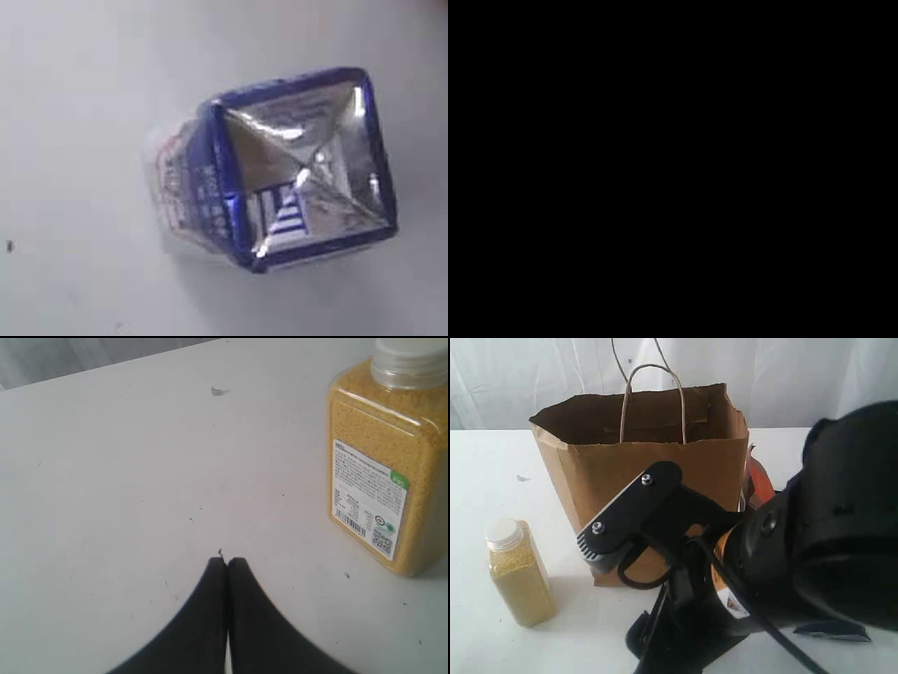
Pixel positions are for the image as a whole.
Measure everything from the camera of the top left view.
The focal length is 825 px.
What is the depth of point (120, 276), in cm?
29.4
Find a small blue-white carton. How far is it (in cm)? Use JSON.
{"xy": [284, 174], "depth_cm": 19.7}
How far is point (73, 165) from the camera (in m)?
0.298
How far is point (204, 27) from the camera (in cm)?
31.1
